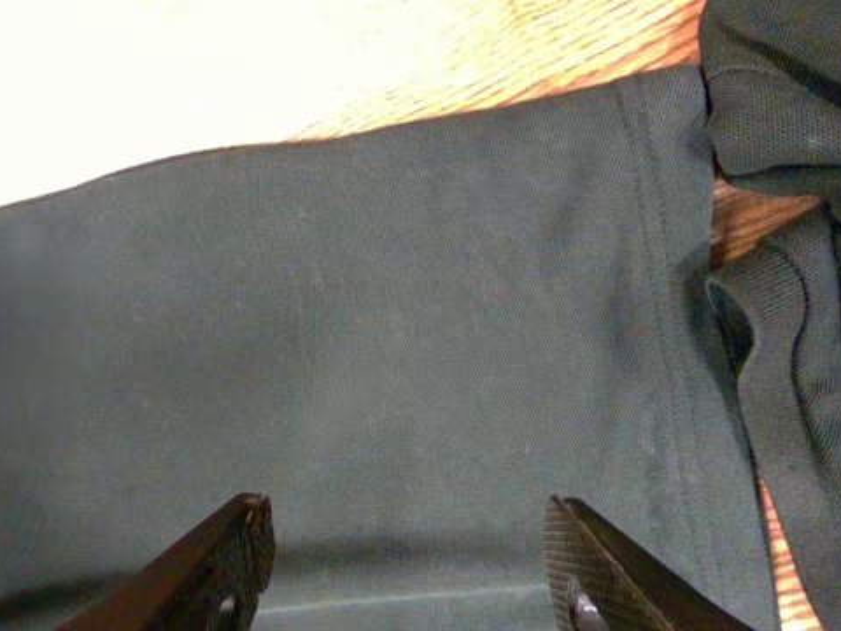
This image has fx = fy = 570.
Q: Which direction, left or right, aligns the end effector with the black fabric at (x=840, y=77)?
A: right
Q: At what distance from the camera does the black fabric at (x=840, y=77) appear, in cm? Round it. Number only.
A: 14
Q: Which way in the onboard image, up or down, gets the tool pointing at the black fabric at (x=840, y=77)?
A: up
